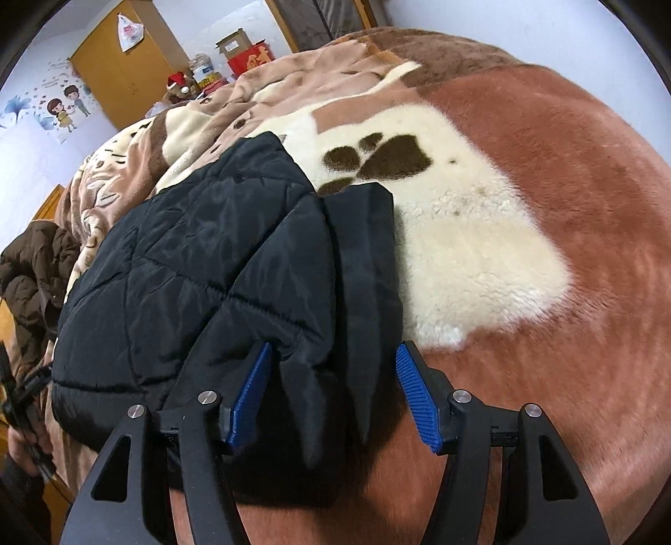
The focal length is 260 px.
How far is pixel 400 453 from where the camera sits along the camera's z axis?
11.1cm

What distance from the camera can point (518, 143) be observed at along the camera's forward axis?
144 millimetres

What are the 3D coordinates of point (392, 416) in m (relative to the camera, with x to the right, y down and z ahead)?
(0.032, 0.073, 0.124)

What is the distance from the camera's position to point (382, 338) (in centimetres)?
12.1

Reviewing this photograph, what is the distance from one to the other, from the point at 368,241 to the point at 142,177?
26.62 inches

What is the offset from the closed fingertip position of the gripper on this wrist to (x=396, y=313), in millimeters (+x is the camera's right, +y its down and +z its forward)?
(31, -20, 2)

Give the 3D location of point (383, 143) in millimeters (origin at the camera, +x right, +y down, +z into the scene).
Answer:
(50, -141, 232)

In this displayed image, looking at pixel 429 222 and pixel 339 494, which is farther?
pixel 429 222

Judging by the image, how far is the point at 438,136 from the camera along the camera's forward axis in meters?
0.195

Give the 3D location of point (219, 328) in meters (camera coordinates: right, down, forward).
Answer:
(-0.056, 0.023, 0.117)

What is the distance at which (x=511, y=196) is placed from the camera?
0.138 m

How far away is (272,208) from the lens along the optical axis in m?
0.139

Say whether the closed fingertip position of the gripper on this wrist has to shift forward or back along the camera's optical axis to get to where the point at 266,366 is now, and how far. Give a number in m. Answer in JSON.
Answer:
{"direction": "back", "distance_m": 0.026}

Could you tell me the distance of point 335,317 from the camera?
11.8cm

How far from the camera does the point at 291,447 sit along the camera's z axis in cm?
9.8

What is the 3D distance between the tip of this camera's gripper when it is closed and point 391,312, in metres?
0.035

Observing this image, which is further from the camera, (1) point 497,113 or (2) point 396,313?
(1) point 497,113

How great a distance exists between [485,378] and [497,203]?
0.367 ft

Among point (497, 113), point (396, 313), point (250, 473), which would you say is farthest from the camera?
point (497, 113)

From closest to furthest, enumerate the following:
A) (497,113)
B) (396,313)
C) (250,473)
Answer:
(250,473), (396,313), (497,113)

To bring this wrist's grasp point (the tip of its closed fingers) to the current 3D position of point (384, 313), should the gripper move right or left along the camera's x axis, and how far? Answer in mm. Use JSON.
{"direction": "right", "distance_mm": 24}

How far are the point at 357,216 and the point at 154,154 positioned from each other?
65.8cm

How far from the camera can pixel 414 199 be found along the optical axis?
17.9cm

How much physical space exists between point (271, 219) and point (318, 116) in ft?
0.896

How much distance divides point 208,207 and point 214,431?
0.441ft

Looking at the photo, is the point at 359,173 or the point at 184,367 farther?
the point at 359,173

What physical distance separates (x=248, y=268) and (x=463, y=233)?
0.130 m
